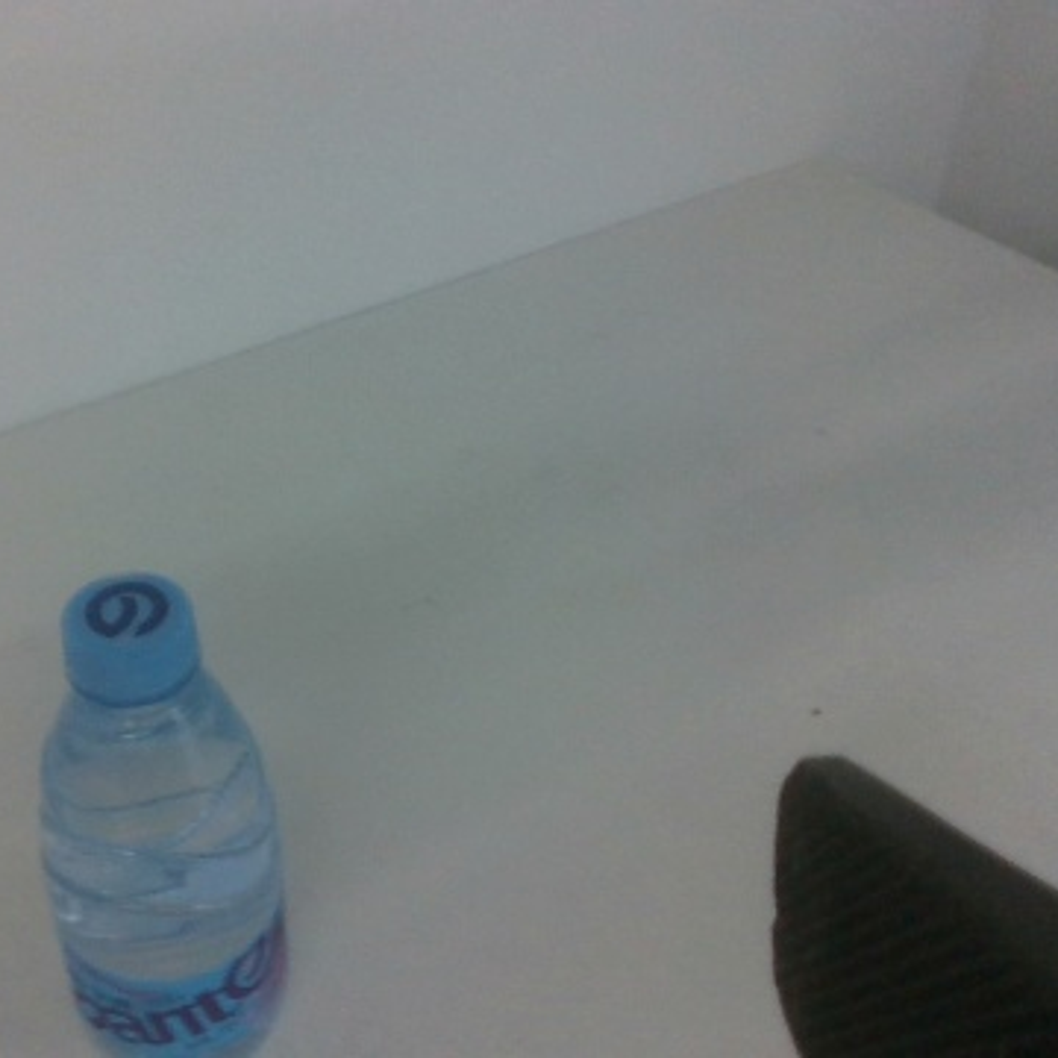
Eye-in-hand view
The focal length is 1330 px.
Looking at the picture, what's the actual width of the blue cap? A rough figure will do.
About 0.03 m.
how far apart the blue cap at [127, 627] and the bottle at [160, 850]
A rough figure will do.
About 0.06 m.
Checking: how far is the bottle from my camera right now? A rough figure will do.
About 0.32 m.
